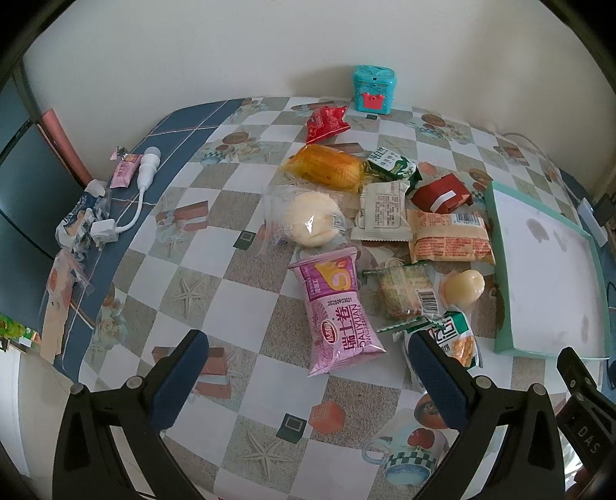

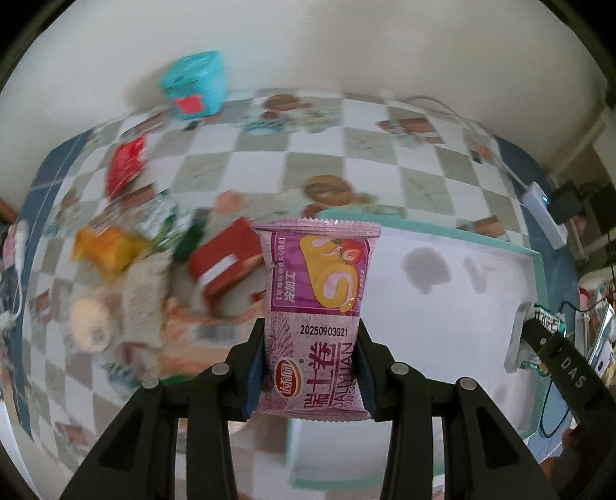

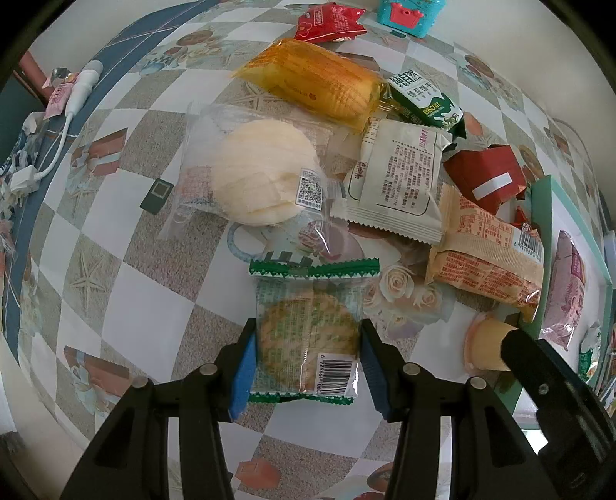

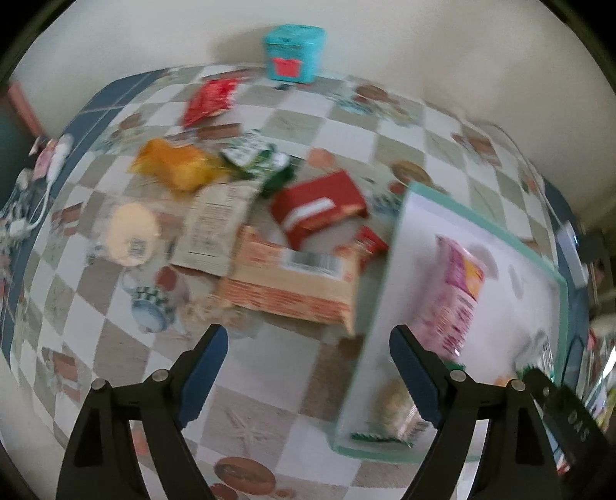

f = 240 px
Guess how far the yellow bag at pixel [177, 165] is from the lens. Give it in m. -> It's 0.175 m away.
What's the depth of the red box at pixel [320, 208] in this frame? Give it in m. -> Its depth is about 0.181 m.
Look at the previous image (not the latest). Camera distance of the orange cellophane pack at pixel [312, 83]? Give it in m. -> The depth is 0.115 m.
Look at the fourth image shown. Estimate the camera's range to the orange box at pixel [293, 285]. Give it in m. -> 0.146 m.
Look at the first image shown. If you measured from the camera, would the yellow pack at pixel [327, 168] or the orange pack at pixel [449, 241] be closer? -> It's the orange pack.
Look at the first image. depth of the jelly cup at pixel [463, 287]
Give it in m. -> Roughly 0.180 m from the viewpoint.
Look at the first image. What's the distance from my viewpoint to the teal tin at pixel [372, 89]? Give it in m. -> Depth: 0.328 m.
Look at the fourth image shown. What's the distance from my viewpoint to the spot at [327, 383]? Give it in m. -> It's about 0.163 m away.
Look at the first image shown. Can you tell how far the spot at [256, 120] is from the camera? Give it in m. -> It's about 0.398 m away.
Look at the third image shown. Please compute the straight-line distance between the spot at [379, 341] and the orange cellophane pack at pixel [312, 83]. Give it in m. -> It's about 0.150 m.
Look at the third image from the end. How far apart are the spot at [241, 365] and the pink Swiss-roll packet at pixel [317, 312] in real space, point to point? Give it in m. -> It's about 0.036 m.
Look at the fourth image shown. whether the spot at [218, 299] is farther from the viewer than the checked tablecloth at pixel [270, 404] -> yes
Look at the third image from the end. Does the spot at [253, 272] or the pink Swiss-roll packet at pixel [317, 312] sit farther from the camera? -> The spot at [253, 272] sits farther back.
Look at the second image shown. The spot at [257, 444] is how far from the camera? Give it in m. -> Somewhere near 0.156 m.
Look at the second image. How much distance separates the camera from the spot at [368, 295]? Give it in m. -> 0.197 m, roughly.
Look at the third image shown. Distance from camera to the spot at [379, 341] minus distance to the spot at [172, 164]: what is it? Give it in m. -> My estimate is -0.041 m.
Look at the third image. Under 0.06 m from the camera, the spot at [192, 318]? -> no
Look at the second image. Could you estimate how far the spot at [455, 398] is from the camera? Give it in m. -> 0.060 m.
